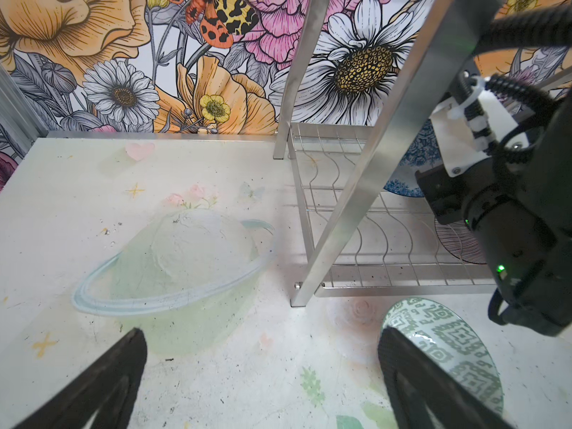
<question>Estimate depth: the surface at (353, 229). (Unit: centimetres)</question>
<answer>Approx. 19.2 centimetres</answer>
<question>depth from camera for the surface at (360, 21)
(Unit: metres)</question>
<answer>Approx. 0.394 metres</answer>
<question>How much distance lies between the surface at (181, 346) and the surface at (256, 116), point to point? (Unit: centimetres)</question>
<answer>Approx. 40.8 centimetres</answer>
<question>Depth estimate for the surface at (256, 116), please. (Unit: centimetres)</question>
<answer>Approx. 49.7 centimetres</answer>
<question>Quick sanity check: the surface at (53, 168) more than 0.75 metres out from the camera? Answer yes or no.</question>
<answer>No</answer>
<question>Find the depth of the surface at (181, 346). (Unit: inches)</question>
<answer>Approx. 10.8 inches</answer>
